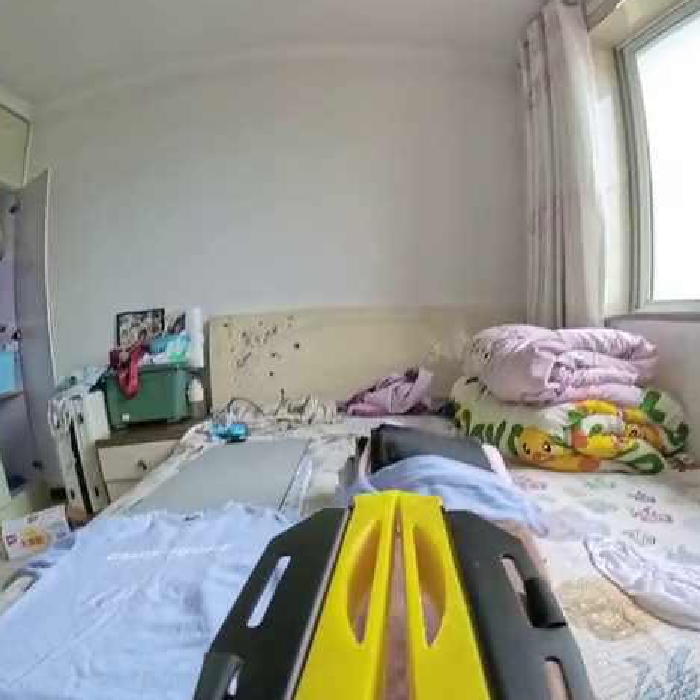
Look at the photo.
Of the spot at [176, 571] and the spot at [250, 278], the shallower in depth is the spot at [176, 571].
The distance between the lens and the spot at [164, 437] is 2.34 meters.
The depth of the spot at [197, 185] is 2.94 meters.
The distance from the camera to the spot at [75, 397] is 2.35 meters.
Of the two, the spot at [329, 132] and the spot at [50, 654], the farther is the spot at [329, 132].
